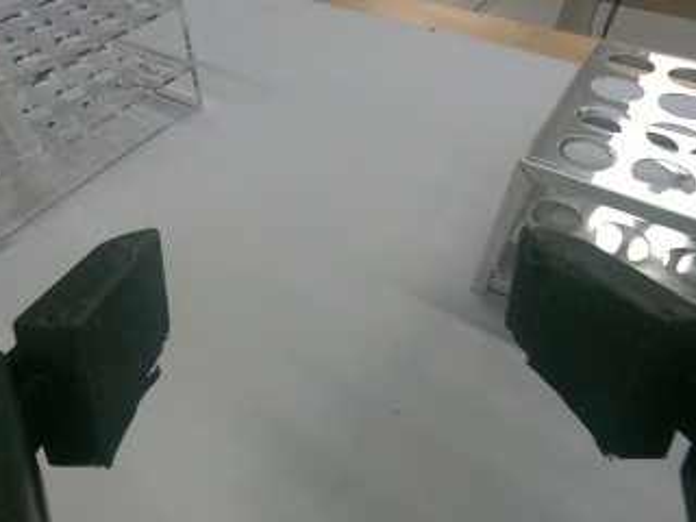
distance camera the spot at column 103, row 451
68 mm
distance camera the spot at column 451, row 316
210 mm
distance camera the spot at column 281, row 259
227 mm
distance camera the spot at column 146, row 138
283 mm
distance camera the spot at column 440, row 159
282 mm
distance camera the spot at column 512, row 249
197 mm
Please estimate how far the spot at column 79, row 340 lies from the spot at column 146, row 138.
253 mm
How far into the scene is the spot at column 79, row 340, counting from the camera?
62 mm
